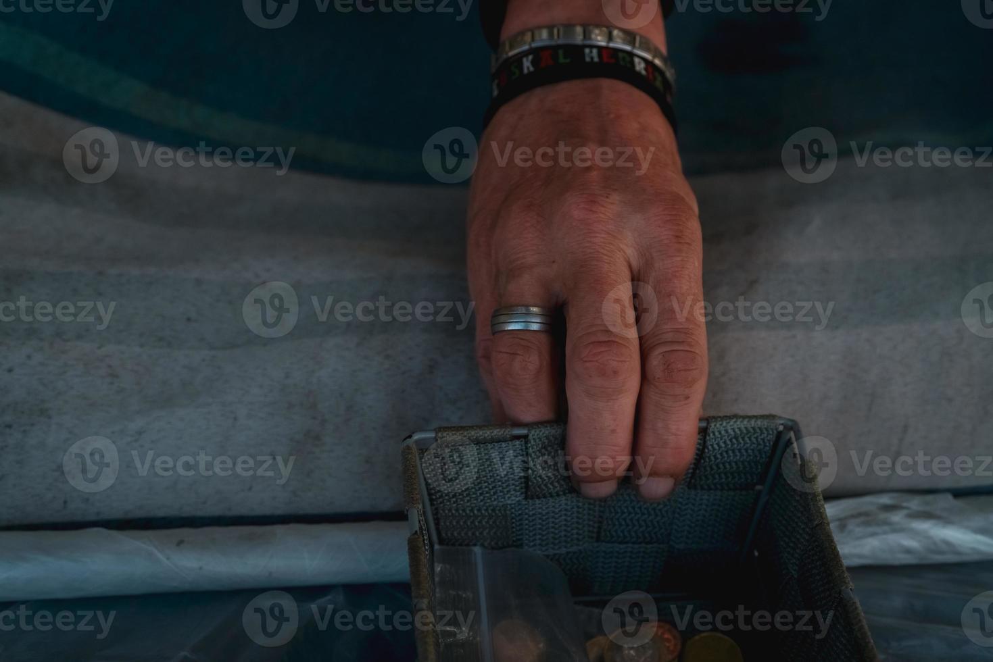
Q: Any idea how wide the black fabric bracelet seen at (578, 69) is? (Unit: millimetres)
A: roughly 13 millimetres
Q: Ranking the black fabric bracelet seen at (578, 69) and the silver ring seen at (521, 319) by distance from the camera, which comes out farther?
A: the black fabric bracelet
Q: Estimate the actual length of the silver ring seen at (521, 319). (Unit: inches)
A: roughly 0.8 inches
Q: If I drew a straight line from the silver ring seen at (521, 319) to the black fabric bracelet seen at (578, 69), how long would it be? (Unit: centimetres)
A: roughly 12.0 centimetres
